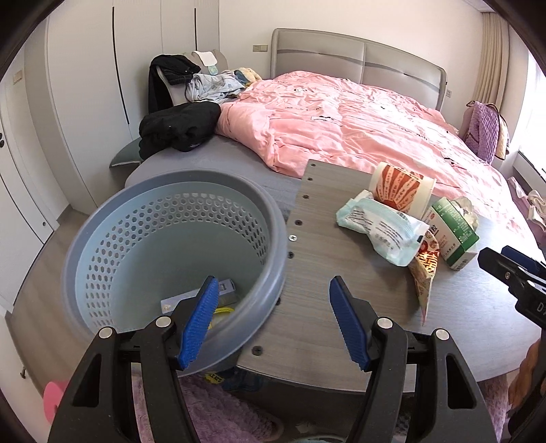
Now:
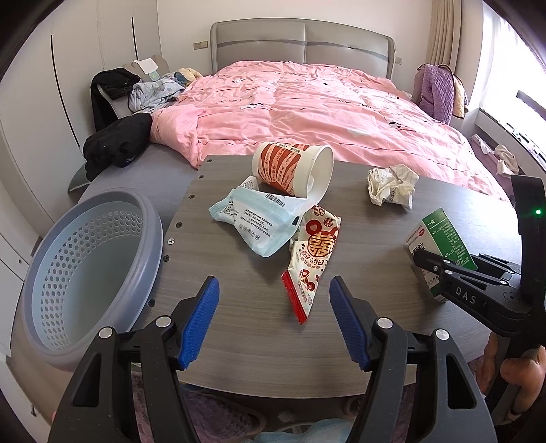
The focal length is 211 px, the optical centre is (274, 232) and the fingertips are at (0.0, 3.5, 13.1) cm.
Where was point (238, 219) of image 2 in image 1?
[374, 228]
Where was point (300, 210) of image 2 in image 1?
[420, 230]
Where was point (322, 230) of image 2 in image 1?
[427, 250]
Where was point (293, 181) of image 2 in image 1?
[410, 204]
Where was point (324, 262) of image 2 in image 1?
[431, 277]
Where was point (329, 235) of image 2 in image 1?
[433, 255]
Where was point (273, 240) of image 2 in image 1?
[403, 252]
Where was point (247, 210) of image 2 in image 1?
[382, 222]
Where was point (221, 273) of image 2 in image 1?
[351, 276]
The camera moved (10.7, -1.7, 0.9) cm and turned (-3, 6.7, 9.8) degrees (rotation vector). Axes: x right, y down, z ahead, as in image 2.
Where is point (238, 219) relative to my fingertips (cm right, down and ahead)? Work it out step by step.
Same point in image 1: (374, 228)
Lens distortion: too large to triangulate
Depth ~ 19.5 cm
Right of the camera = (x - centre x) * depth / focal length = (238 - 274) * 19.5 / 211 = -3.3 cm
Down from the camera = (y - centre y) * depth / focal length = (219 - 232) * 19.5 / 211 = -1.2 cm
From the fingertips = (right, down, depth) - fingertips = (-3.3, -1.2, 19.5) - (0.0, 3.5, 13.1) = (-3.3, -4.7, 6.4) cm
Is that point where the fingertips would close? no
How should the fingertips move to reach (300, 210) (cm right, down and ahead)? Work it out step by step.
Same point in image 1: (420, 230)
Lens distortion: too large to triangulate
Depth ~ 19.0 cm
Right of the camera = (x - centre x) * depth / focal length = (300 - 274) * 19.0 / 211 = 2.3 cm
Down from the camera = (y - centre y) * depth / focal length = (210 - 232) * 19.0 / 211 = -2.0 cm
From the fingertips = (right, down, depth) - fingertips = (2.3, -2.0, 19.0) - (0.0, 3.5, 13.1) = (2.3, -5.5, 5.9) cm
Is that point where the fingertips would close? no
